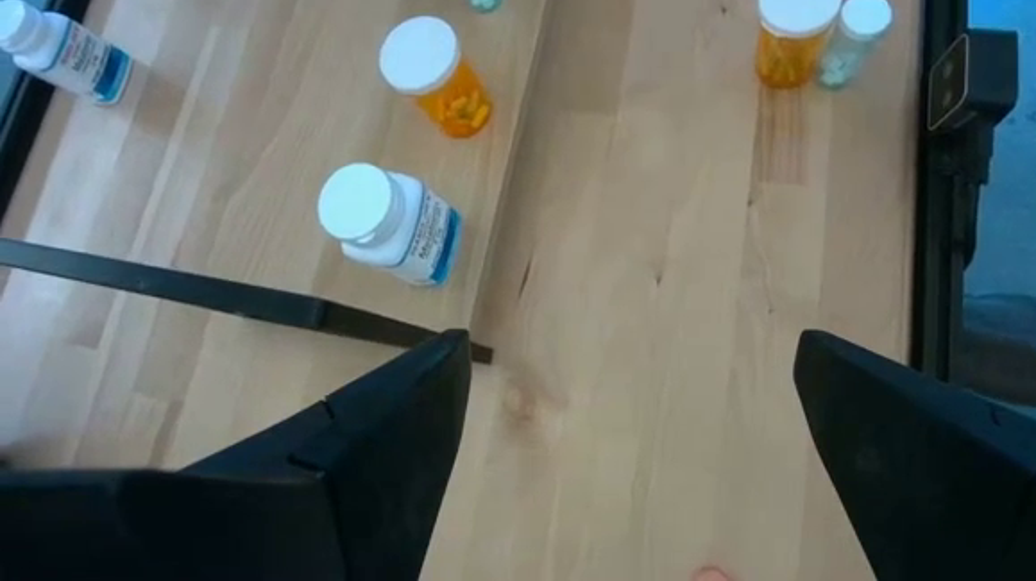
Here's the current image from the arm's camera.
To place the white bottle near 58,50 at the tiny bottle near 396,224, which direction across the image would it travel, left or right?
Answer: right
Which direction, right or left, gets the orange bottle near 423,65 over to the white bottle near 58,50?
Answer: left
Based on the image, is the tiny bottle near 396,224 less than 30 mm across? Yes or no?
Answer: no
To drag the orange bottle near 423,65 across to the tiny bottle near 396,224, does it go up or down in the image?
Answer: down
